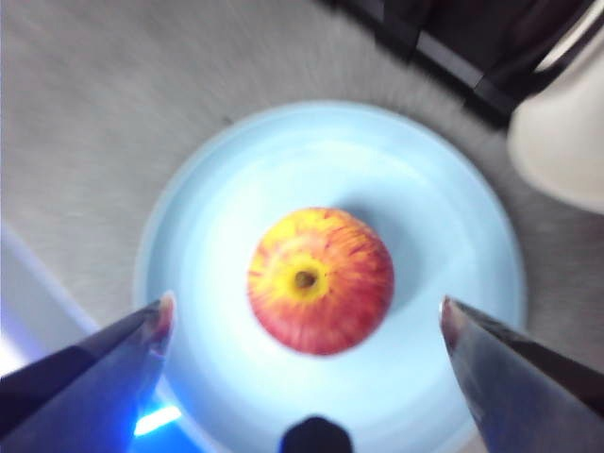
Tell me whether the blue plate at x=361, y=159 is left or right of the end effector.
Right.
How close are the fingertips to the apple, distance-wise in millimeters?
39 millimetres.
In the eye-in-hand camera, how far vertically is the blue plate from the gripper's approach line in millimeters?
Up: 21 millimetres.
